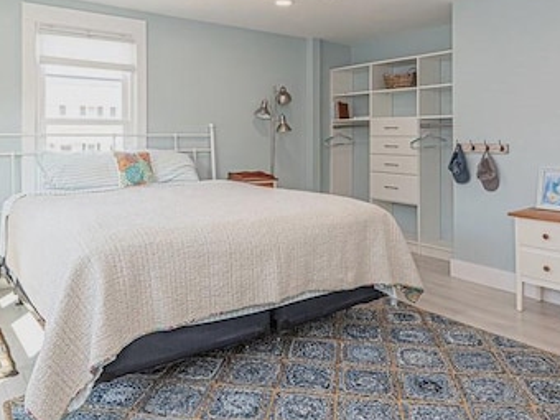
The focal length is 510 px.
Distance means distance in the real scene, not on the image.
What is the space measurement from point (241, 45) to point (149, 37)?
998mm

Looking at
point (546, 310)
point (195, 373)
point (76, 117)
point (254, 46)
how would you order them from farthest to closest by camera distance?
point (254, 46), point (76, 117), point (546, 310), point (195, 373)

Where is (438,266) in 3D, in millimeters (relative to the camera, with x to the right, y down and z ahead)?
(1455, 507, 4654)

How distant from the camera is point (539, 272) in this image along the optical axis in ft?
11.0

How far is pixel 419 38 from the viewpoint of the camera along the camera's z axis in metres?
5.22

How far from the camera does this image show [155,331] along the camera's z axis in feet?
6.99

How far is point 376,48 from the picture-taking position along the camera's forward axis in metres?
5.73

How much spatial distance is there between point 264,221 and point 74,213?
97cm

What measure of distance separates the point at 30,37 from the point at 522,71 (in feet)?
12.2

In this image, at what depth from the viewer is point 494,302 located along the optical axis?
11.8ft

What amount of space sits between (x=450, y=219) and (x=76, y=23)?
12.8ft

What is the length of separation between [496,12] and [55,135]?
3576mm

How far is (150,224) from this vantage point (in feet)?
7.55

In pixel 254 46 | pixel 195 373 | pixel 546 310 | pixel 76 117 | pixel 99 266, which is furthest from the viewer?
pixel 254 46

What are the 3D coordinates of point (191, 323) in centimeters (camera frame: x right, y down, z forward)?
(-38, 49, 223)

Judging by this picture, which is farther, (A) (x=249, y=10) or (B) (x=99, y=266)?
(A) (x=249, y=10)

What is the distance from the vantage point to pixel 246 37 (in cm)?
513

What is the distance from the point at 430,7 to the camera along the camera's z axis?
430 cm

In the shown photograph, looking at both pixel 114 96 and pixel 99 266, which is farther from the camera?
pixel 114 96

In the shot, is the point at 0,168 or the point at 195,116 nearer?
the point at 0,168

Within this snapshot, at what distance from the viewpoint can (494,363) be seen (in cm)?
257

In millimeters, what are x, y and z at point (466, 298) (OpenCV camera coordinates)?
(1349, 637, 3676)

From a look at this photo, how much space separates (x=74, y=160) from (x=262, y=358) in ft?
6.90
